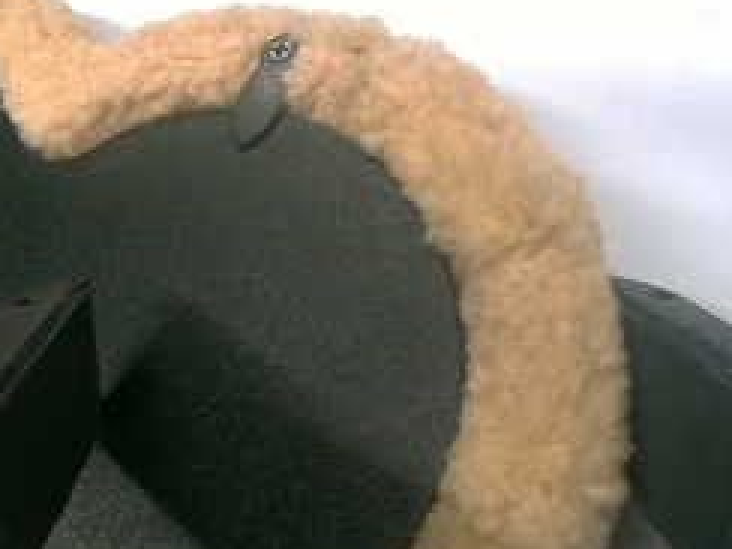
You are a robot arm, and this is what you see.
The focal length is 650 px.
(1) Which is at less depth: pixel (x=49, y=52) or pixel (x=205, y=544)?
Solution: pixel (x=205, y=544)
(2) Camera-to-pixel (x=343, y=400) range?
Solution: around 82 millimeters
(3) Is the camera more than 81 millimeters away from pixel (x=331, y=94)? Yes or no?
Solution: yes
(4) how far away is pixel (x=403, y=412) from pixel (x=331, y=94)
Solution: around 52 millimeters
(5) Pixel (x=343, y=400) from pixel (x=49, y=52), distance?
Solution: around 93 millimeters
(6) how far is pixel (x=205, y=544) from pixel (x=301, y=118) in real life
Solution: around 67 millimeters
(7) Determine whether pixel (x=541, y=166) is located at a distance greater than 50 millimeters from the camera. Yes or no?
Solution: yes
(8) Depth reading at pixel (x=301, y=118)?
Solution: around 108 millimeters
